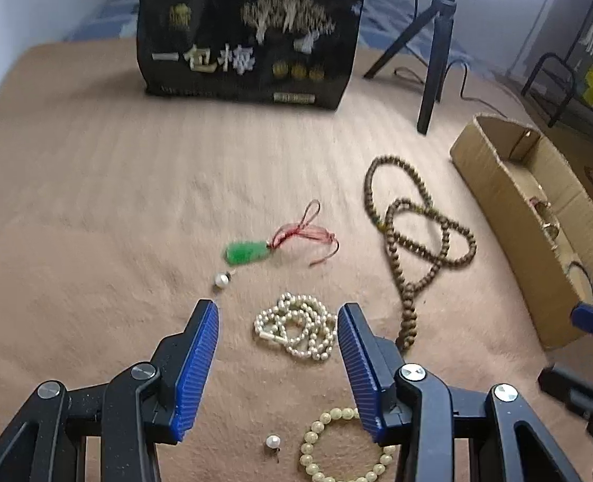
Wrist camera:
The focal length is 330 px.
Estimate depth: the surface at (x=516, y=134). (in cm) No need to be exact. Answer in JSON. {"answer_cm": 35}
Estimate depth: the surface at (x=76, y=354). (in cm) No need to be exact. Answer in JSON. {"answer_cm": 17}
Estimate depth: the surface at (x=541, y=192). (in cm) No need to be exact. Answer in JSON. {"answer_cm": 36}
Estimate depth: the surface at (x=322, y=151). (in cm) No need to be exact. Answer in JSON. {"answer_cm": 31}
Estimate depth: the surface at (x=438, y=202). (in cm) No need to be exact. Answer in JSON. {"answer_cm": 31}
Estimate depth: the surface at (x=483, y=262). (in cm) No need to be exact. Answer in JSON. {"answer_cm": 27}
